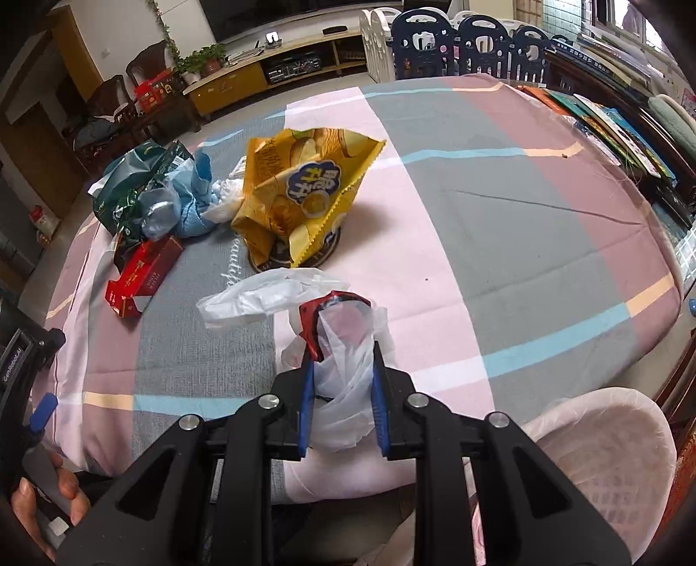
For pixel (563, 236) and pixel (190, 436), which is farther from the camera? Reply in plain English.
Pixel (563, 236) is further away.
distance camera pixel (460, 302)
Reply in plain English.
16.7cm from the camera.
Compare pixel (453, 298) with pixel (175, 326): which one is closer to the camera? Reply in plain English.
Pixel (453, 298) is nearer the lens.
Let me check the distance from pixel (453, 298) to pixel (563, 236). Reply in plain English.
I get 13.0cm.
Tell me if pixel (212, 316) is nearer to the camera than 10cm. (Y/N)
N.
If I drew a straight line from pixel (494, 375) to pixel (175, 326), how long would it be? Reply in plain English.
I'd say 25.0cm.
What's the distance between pixel (212, 316) and pixel (460, 302)? Reply in plain English.
The distance is about 15.1cm.
